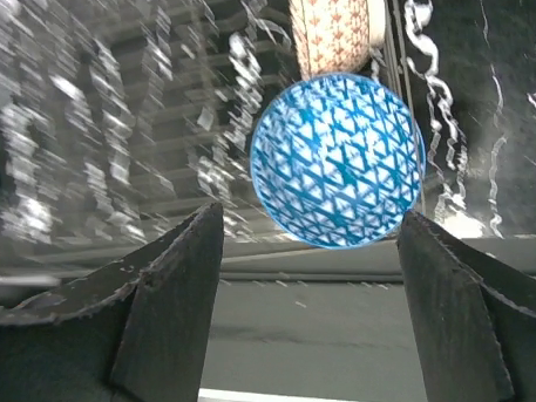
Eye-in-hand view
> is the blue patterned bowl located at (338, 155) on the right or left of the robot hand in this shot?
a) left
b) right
b
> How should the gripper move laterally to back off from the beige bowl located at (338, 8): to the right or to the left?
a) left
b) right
a
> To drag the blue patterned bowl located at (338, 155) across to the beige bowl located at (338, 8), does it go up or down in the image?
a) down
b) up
b
